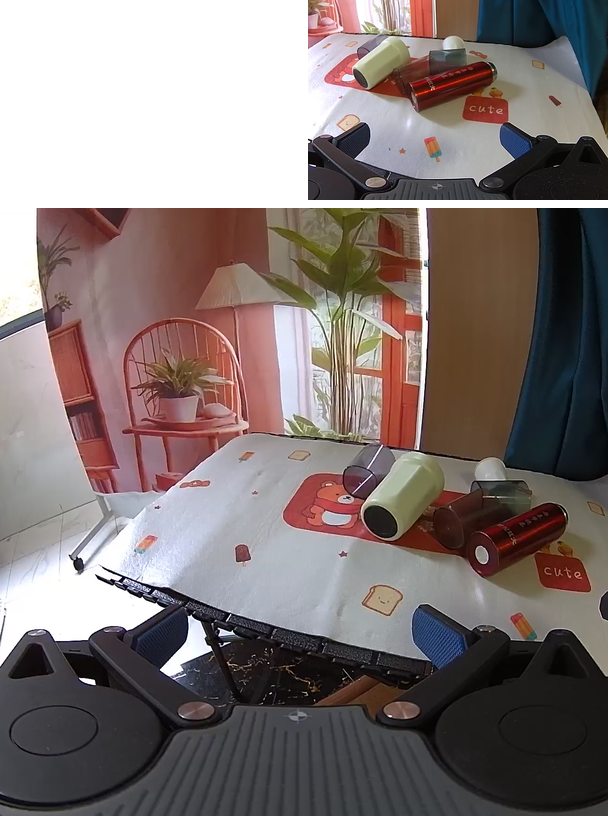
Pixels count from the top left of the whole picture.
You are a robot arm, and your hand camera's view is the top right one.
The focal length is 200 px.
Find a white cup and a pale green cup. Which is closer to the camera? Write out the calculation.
White cup: pixel (453, 43), depth ≈ 53.7 cm
Pale green cup: pixel (380, 62), depth ≈ 44.8 cm
Compare the depths: 44.8 < 53.7
Closer to the camera: pale green cup
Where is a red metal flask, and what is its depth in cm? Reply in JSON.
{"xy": [450, 85], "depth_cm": 39.2}
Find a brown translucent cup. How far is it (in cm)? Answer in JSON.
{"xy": [412, 74], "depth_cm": 41.8}
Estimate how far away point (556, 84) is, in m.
0.45
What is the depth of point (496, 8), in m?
0.58
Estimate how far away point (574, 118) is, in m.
0.35
